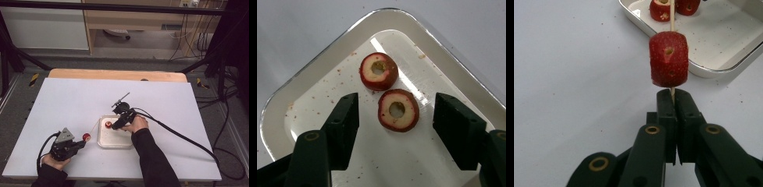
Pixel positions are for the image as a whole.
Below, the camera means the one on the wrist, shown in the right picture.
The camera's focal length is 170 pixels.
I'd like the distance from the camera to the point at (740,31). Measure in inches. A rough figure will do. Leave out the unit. 7
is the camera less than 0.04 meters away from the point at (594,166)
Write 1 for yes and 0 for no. 0
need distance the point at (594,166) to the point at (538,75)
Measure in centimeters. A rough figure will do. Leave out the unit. 12
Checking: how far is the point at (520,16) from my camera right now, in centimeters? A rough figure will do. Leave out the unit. 19
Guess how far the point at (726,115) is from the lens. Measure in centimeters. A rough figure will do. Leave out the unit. 13
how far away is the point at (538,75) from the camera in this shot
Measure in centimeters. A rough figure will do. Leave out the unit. 15
